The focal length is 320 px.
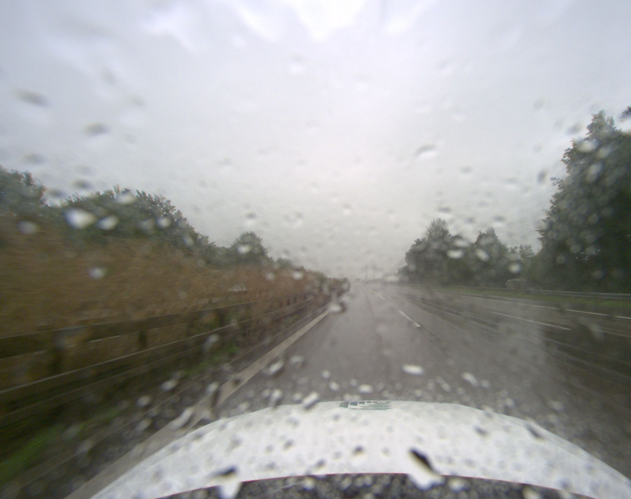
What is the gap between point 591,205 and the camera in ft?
75.0

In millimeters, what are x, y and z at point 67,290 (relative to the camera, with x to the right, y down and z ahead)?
(-2706, 480, 3941)

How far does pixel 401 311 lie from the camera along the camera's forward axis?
1592 cm

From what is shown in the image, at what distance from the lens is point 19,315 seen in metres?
3.90

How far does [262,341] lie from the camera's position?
7.76 m

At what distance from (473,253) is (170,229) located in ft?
208

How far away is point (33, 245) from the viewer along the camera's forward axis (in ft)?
12.1

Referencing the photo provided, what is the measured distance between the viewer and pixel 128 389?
395 centimetres

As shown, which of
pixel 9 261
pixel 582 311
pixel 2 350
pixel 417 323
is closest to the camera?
pixel 2 350

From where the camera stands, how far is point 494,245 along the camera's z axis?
2197 inches

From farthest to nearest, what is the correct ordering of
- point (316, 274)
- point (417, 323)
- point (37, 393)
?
point (316, 274), point (417, 323), point (37, 393)

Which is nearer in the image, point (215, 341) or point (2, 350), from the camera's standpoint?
point (2, 350)

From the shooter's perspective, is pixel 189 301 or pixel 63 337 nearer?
pixel 63 337

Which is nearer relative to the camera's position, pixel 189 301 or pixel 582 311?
pixel 189 301

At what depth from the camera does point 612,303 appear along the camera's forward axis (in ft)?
51.2

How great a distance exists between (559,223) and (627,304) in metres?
15.2

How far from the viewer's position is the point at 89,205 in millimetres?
43450

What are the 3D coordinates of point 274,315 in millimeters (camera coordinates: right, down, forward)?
(-971, 1659, 8004)

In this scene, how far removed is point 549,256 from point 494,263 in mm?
19715

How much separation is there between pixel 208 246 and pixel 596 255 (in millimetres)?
69864

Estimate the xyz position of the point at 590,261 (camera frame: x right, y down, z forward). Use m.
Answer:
(27.91, 1.16, 28.47)

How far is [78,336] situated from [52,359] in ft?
1.48

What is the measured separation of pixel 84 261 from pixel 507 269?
195ft
